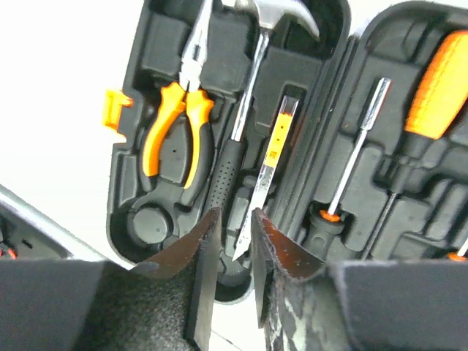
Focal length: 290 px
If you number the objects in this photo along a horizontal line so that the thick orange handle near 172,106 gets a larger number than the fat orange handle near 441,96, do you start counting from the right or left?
right

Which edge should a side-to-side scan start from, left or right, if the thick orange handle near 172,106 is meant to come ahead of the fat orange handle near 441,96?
left

